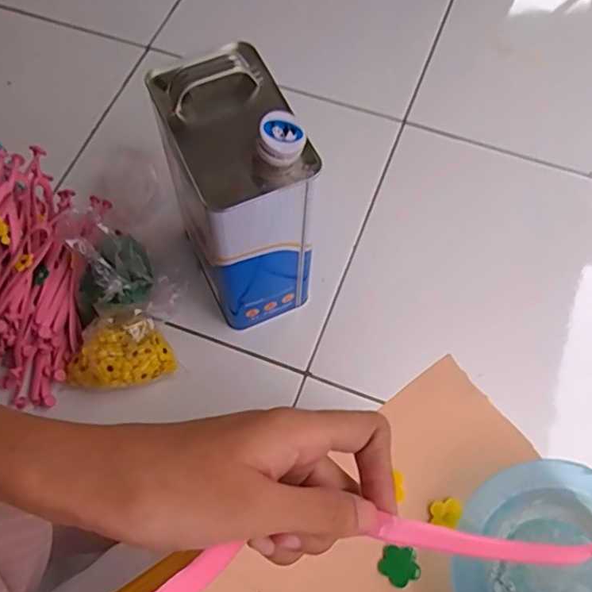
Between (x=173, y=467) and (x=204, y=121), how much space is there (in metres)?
0.40

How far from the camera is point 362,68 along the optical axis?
3.700 ft

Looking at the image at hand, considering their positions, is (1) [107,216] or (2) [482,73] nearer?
(1) [107,216]

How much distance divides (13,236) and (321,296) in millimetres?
349

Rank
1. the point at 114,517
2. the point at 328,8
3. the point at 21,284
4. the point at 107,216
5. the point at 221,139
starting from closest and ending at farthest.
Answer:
the point at 114,517, the point at 221,139, the point at 21,284, the point at 107,216, the point at 328,8

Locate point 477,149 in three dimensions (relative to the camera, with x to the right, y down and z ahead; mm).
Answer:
(246, -198, 783)

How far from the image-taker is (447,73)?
0.83m

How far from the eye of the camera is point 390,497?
0.681ft

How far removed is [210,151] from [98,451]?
0.35m

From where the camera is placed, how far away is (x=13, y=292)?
57.9cm

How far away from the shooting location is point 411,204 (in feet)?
2.42

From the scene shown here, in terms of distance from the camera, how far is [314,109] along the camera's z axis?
0.76 metres

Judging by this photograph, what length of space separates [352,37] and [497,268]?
1.986 ft

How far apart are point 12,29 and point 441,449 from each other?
84.3cm

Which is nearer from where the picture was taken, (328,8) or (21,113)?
(21,113)

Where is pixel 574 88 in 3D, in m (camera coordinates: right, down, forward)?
(0.386, -0.285, 0.808)

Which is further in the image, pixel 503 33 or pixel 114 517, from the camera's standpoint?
pixel 503 33

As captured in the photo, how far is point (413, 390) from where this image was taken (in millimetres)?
368

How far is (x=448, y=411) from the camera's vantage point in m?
0.36

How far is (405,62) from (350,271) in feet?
2.07

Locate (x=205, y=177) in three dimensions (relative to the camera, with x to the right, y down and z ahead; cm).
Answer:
(-7.4, -9.7, 46.4)

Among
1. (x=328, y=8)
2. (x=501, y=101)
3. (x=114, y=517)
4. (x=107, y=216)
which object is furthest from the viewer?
(x=328, y=8)

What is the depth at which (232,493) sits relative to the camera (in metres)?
0.18
